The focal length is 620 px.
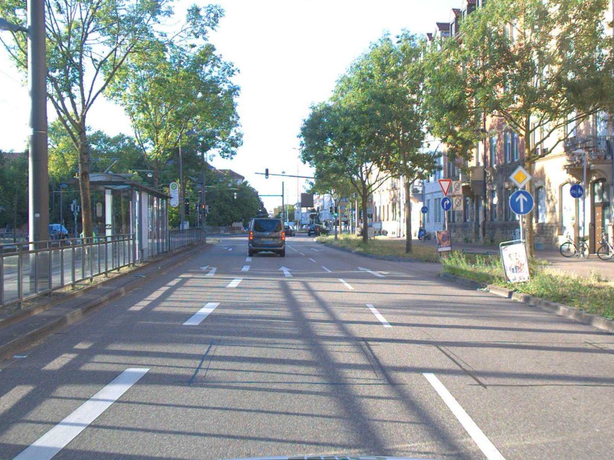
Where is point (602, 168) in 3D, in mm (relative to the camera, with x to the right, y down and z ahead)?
(13316, -2652, 27961)

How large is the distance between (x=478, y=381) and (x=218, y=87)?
24.4 metres

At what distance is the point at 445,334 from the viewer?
9192 mm

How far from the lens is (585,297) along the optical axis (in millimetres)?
12337

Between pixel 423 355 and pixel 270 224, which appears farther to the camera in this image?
pixel 270 224

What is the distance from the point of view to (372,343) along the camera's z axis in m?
8.38

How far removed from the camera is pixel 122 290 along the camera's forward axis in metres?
13.8

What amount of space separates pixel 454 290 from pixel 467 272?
2417mm

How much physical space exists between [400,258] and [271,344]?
21.2m

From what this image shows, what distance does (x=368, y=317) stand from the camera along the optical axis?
10905 mm

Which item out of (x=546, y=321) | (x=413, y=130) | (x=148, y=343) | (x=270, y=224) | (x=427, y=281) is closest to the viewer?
(x=148, y=343)

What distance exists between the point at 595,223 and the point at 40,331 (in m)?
28.0

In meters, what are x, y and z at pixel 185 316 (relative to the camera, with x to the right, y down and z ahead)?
(-2.10, 1.42, 10.71)

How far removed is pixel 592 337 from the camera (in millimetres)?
9093

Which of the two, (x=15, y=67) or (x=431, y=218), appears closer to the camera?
(x=15, y=67)

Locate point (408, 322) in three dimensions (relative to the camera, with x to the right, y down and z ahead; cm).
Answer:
(169, 147, 1034)

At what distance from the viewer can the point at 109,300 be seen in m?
12.4

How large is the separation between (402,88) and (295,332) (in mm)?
19361

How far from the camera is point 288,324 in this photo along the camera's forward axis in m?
9.89

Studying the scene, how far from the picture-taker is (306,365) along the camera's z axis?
7.00 meters

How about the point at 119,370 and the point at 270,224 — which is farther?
the point at 270,224

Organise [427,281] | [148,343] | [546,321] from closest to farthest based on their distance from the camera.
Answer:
[148,343]
[546,321]
[427,281]

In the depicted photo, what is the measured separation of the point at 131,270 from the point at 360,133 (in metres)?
13.8
